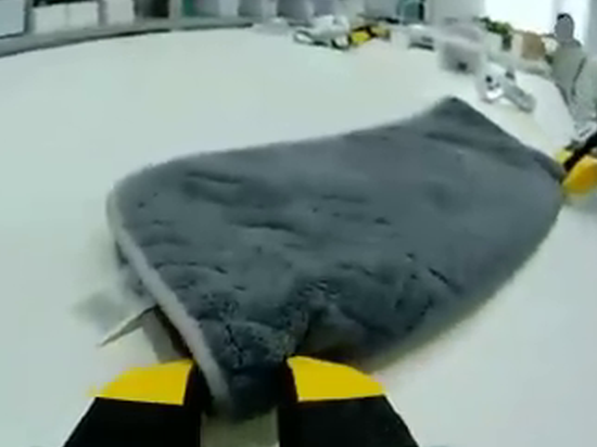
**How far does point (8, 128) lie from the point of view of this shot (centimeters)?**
31.7cm

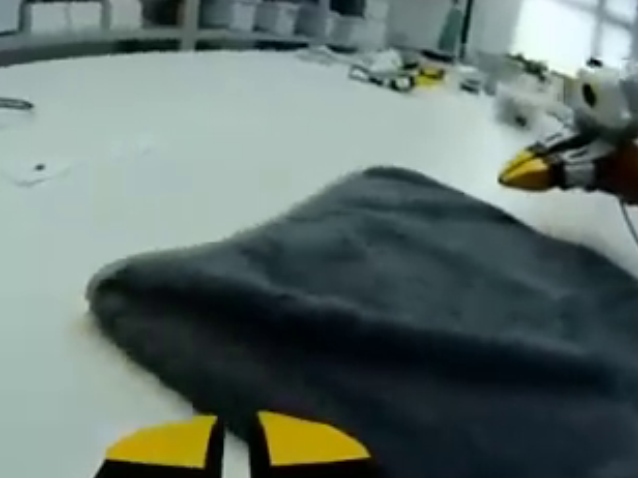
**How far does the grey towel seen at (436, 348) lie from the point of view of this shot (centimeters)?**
21.4cm

